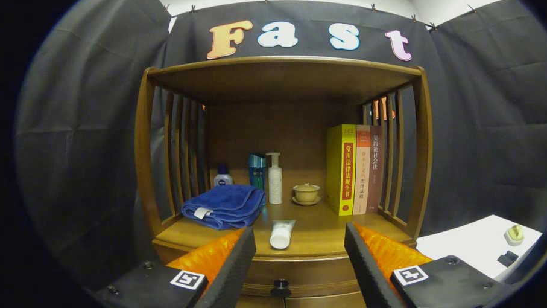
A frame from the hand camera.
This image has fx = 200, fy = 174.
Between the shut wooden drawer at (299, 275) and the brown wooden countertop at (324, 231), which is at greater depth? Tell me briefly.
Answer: Probably the brown wooden countertop.
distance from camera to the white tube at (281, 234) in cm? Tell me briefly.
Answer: Its depth is about 37.7 centimeters.
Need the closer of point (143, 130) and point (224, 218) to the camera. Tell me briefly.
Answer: The nearer one is point (143, 130).
